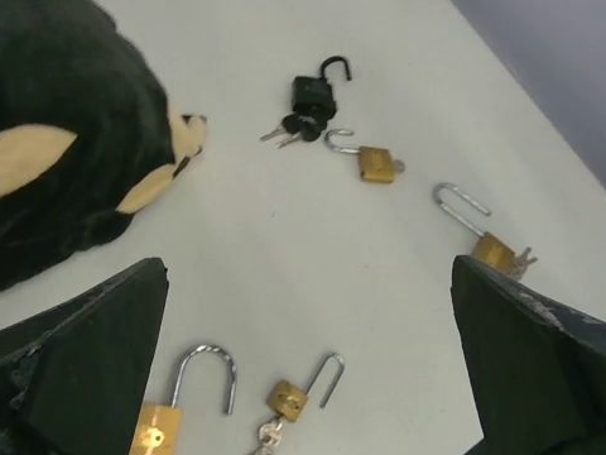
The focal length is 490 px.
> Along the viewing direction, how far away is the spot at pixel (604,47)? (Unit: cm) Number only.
72.7
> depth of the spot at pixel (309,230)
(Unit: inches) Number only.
21.8
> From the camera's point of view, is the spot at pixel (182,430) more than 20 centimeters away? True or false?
True
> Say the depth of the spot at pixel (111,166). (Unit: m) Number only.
0.427
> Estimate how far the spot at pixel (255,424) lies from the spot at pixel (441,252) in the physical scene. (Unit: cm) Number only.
29.1
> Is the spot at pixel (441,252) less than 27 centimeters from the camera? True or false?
False
